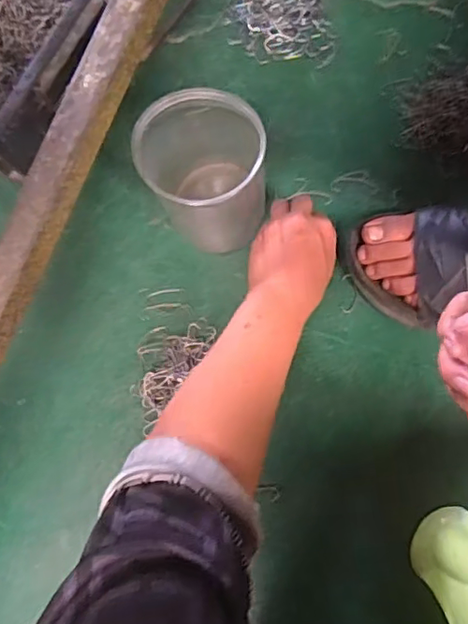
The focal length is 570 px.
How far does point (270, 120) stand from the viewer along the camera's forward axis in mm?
618

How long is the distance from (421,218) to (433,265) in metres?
0.04

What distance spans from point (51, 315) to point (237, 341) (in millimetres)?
287

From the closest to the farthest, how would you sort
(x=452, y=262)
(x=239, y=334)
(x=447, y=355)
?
(x=447, y=355)
(x=239, y=334)
(x=452, y=262)

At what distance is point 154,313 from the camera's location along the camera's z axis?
1.872 ft

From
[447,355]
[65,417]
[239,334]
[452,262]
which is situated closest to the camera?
[447,355]

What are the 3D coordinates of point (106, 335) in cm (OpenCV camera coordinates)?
(-13.3, 2.5, 59.1)

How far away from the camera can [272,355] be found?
1.357 ft

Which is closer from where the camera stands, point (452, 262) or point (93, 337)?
point (452, 262)

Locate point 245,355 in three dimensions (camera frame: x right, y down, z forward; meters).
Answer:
(0.008, 0.031, 0.399)

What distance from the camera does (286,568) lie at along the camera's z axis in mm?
527

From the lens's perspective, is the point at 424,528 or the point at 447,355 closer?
the point at 447,355

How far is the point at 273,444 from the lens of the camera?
546mm

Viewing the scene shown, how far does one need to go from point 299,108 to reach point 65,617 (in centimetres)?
52.6

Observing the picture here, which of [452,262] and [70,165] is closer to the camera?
[70,165]

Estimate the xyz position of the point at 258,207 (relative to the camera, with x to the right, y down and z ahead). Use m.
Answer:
(0.023, -0.098, 0.541)

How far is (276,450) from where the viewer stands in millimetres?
545

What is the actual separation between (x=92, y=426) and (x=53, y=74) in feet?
1.07

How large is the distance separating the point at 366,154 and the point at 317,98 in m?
0.08

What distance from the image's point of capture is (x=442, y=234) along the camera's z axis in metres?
0.50

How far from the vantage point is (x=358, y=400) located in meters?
0.54

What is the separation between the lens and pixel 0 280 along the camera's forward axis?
422 millimetres

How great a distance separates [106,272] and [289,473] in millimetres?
280
